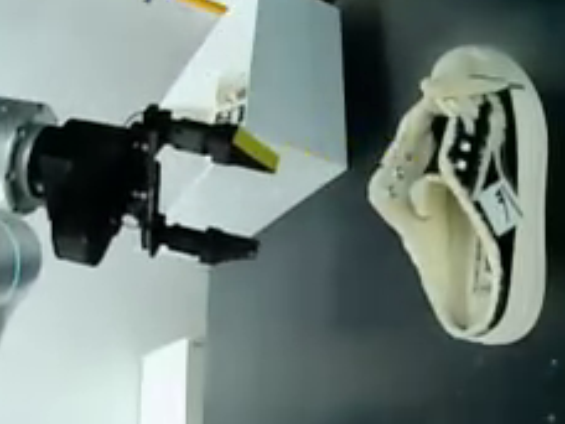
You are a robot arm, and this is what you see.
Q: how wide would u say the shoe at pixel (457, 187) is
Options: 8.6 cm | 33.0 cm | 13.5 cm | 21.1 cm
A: 13.5 cm
